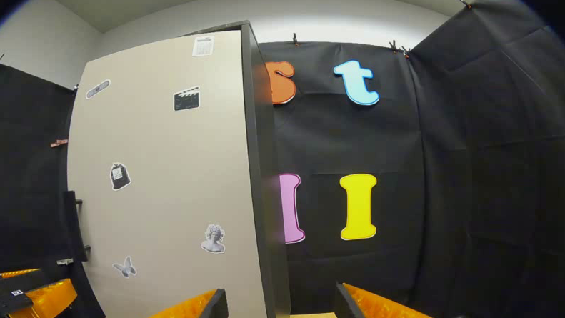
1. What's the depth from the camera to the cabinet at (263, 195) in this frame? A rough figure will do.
36 cm
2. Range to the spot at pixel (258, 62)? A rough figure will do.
46 cm
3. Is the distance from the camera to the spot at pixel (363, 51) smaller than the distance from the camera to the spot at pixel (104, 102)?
no
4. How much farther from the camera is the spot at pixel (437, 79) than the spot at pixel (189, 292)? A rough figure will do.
43 cm
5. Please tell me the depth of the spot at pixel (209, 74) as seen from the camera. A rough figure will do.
37 cm
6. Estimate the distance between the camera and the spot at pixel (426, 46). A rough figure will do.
79 cm
